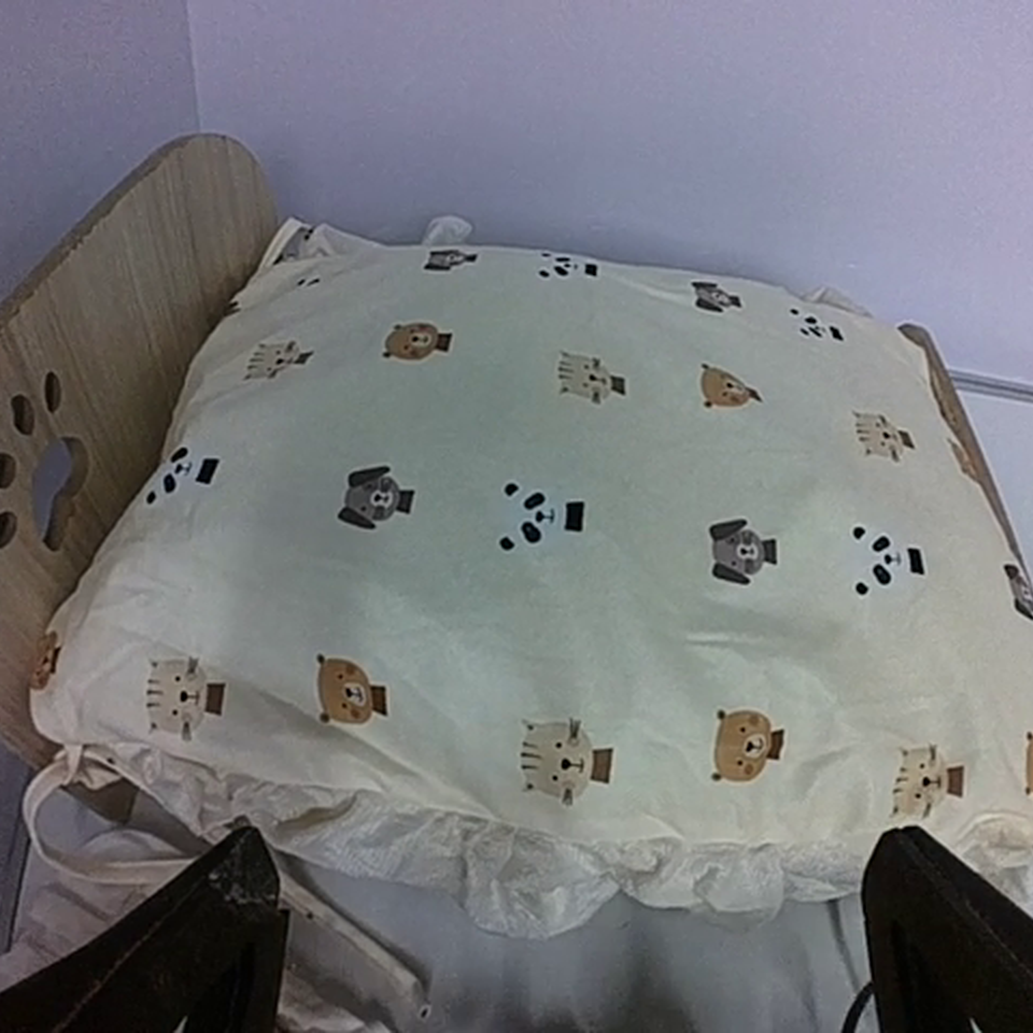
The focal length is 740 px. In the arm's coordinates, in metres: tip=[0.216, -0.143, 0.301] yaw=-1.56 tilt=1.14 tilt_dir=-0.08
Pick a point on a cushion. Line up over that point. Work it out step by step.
Cushion: at (562, 539)
Where the gripper would land: (476, 973)
Offset right in the image ≈ 0.013 m
Offset up in the image ≈ 0.146 m
Image right, in the arm's axes = (cos(yaw), sin(yaw)) = (cos(-1.56), sin(-1.56)) = (0.011, -1.000)
Image up, in the arm's axes = (-sin(yaw), cos(yaw)) = (1.000, 0.011)
Move = offset right · image right + offset up · image up = 0.013 · (0.011, -1.000) + 0.146 · (1.000, 0.011) = (0.146, -0.011) m
Target = tip + move = (0.216, -0.143) + (0.146, -0.011) = (0.362, -0.154) m
Distance to move = √(0.146² + (-0.011)²) = 0.146 m
Already lined up (within 0.02 m)? 0.146 ≥ 0.02, so no
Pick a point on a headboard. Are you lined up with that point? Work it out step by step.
Headboard: at (78, 366)
Where the gripper would land: (476, 973)
Offset right in the image ≈ -0.209 m
Offset up in the image ≈ 0.198 m
Image right, in the arm's axes = (cos(yaw), sin(yaw)) = (cos(-1.56), sin(-1.56)) = (0.011, -1.000)
Image up, in the arm's axes = (-sin(yaw), cos(yaw)) = (1.000, 0.011)
Move = offset right · image right + offset up · image up = -0.209 · (0.011, -1.000) + 0.198 · (1.000, 0.011) = (0.196, 0.211) m
Target = tip + move = (0.216, -0.143) + (0.196, 0.211) = (0.412, 0.068) m
Distance to move = √(0.196² + 0.211²) = 0.288 m
Lined up (within 0.02 m)? 0.288 ≥ 0.02, so no
